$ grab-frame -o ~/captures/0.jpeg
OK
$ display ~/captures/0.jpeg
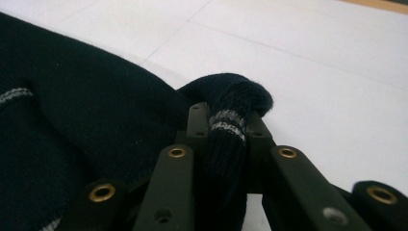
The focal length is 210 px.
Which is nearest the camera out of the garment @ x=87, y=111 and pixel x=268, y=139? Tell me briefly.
Of the garment @ x=87, y=111 and pixel x=268, y=139, nearest the camera position is pixel x=268, y=139.
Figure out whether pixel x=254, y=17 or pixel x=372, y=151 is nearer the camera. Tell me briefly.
Between pixel x=254, y=17 and pixel x=372, y=151, the nearer to the camera turns out to be pixel x=372, y=151.
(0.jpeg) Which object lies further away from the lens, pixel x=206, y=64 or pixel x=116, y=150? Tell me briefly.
Seen from the camera, of pixel x=206, y=64 and pixel x=116, y=150 the further one is pixel x=206, y=64.
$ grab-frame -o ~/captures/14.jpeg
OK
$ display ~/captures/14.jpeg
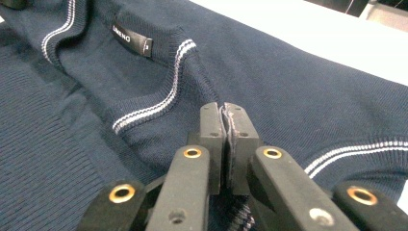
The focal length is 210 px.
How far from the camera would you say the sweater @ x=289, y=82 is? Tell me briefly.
The estimated depth of the sweater @ x=289, y=82 from the camera is 21.5 centimeters.
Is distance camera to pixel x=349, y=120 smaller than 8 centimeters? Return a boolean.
false
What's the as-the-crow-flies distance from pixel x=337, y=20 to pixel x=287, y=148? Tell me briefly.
A straight line from pixel x=337, y=20 to pixel x=287, y=148 would be 32.0 centimeters long.
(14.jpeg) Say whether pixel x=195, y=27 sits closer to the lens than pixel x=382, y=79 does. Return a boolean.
false
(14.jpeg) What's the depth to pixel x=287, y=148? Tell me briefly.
Looking through the camera, pixel x=287, y=148 is about 16.7 centimeters away.
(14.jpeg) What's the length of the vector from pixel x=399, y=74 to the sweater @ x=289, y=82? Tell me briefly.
The vector from pixel x=399, y=74 to the sweater @ x=289, y=82 has a length of 16.9 centimeters.
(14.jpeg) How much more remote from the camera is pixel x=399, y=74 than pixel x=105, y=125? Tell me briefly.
Pixel x=399, y=74 sits deeper in the scene than pixel x=105, y=125, by 8.3 centimeters.
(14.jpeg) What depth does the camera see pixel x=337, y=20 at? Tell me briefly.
From the lens, pixel x=337, y=20 is about 36.2 centimeters away.
